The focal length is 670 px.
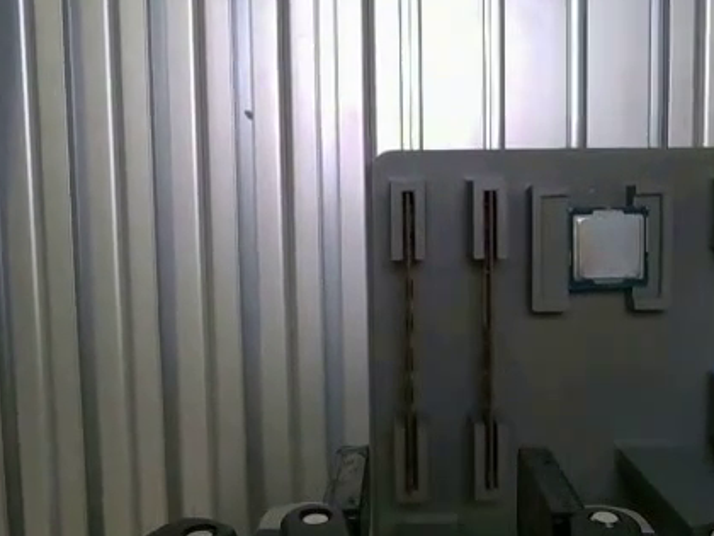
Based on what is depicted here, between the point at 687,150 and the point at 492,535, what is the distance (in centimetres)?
20.5

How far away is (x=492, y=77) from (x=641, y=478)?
195 mm

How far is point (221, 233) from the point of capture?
1.064 ft

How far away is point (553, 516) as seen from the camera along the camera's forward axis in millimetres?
116

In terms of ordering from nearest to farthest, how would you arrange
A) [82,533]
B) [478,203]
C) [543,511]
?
[543,511] → [478,203] → [82,533]

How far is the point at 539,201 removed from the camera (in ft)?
0.978

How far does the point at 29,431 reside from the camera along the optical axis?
1.108 feet

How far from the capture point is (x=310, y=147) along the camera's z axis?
318mm

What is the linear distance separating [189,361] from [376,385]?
0.300 ft

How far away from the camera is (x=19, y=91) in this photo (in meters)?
0.323

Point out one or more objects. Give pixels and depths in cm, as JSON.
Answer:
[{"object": "grey holder", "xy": [583, 388], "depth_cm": 31.5}]

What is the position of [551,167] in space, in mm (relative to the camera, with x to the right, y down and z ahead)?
(90, -47, 306)

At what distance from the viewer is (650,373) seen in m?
0.312

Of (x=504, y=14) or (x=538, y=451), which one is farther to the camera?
(x=504, y=14)

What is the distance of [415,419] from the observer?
31.0 cm

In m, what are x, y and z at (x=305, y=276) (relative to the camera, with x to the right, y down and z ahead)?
(-0.024, 0.004, 0.323)

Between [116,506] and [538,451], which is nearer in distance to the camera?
[538,451]

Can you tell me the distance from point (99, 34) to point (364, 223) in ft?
0.500
